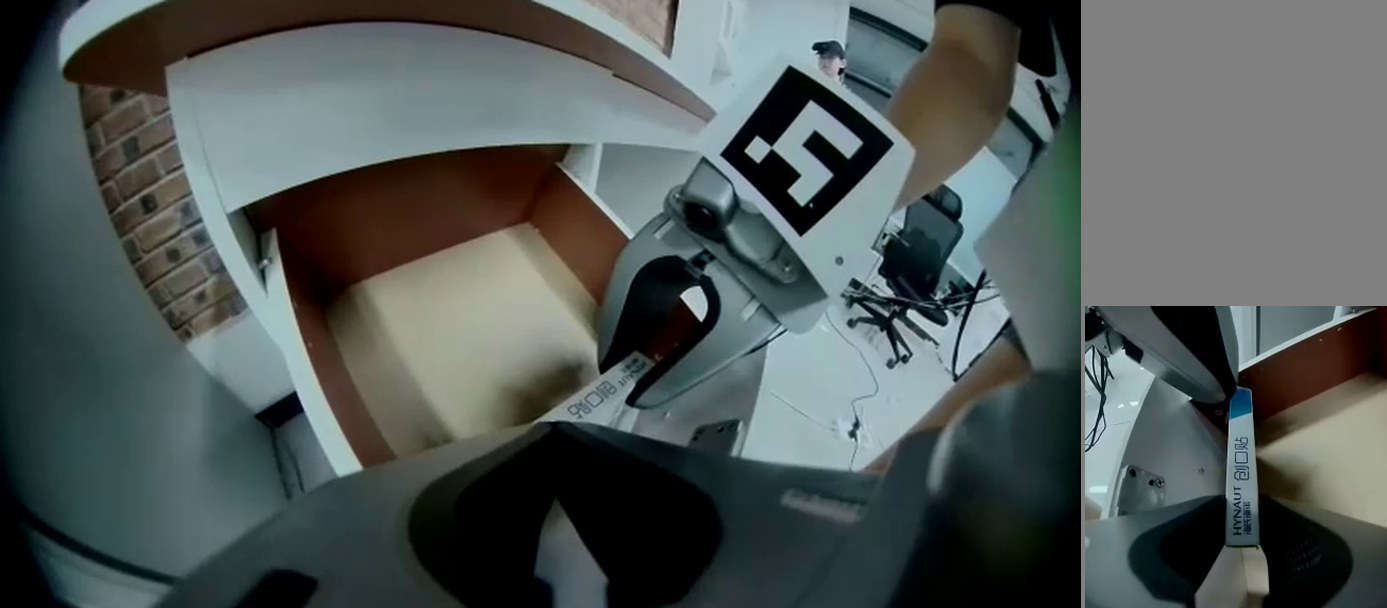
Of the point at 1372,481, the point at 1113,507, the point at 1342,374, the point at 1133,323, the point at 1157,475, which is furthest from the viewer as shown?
the point at 1342,374

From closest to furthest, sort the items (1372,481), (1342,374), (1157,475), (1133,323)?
1. (1133,323)
2. (1157,475)
3. (1372,481)
4. (1342,374)

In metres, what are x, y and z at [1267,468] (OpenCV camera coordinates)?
(0.044, 0.016, 0.227)

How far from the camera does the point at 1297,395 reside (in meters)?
0.220

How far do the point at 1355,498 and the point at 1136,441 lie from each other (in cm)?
22.0

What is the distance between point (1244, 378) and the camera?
0.615ft

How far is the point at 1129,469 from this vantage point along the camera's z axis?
4.06 inches

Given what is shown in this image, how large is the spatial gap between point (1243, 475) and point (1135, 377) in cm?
164.3

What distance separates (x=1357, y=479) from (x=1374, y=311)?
0.209 meters

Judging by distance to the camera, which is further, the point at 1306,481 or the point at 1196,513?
the point at 1306,481

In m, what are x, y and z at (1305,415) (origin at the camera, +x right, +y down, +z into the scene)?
(0.105, -0.061, 0.223)

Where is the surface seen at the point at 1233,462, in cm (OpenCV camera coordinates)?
(-0.2, 0.4, 12.2)

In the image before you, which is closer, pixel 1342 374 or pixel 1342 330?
pixel 1342 330

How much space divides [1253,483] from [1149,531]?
76mm

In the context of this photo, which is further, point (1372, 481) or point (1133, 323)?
point (1372, 481)

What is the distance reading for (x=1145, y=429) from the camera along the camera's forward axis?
0.431ft

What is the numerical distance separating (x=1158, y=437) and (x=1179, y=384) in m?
0.062

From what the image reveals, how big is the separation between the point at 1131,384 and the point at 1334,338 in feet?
5.247

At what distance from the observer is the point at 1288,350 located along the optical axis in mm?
157

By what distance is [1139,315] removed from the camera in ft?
0.211

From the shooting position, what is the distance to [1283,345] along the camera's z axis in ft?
0.510

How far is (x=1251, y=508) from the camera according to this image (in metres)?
0.113

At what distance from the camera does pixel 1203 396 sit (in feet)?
0.352
